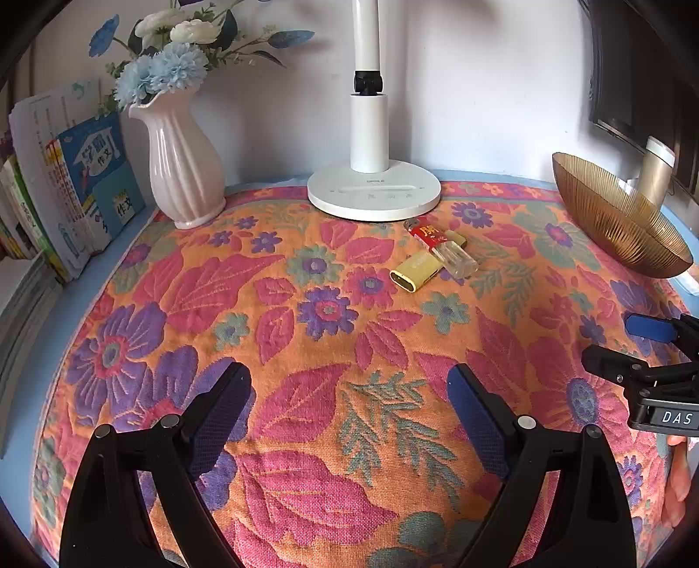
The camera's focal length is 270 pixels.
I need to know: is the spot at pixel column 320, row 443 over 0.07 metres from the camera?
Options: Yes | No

Yes

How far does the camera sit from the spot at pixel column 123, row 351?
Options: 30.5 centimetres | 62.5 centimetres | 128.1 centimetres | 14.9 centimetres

14.9 centimetres

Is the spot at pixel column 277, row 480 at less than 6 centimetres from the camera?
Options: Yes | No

No

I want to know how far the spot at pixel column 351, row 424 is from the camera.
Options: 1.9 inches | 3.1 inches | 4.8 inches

4.8 inches

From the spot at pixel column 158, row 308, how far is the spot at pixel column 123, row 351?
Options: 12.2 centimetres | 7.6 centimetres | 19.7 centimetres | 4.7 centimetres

4.7 centimetres

